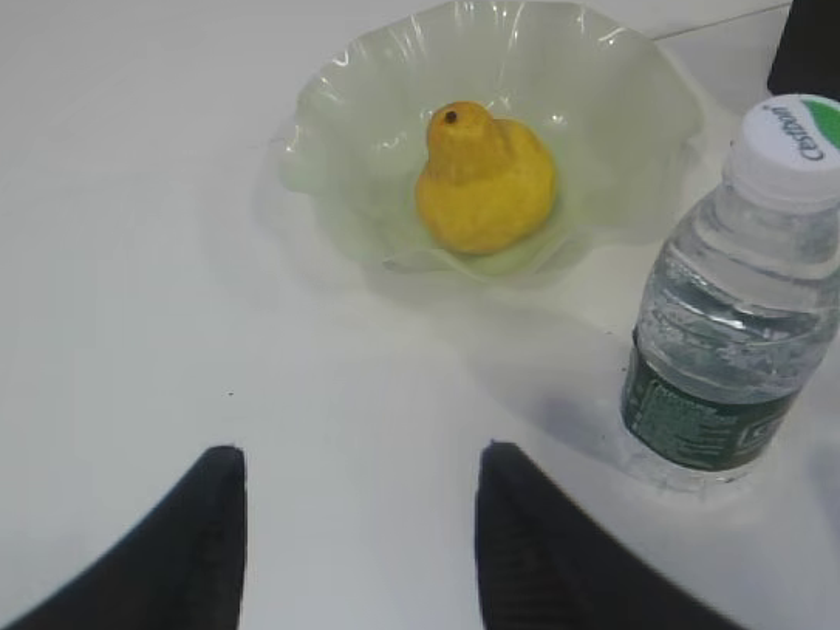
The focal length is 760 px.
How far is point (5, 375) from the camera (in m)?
0.433
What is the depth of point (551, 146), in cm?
46.8
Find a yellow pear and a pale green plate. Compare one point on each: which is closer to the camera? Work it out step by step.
Yellow pear: at (484, 184), depth ≈ 38.2 cm
Pale green plate: at (347, 90), depth ≈ 46.5 cm
Comparison: 38.2 < 46.5
Closer: yellow pear
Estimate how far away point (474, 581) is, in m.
0.324
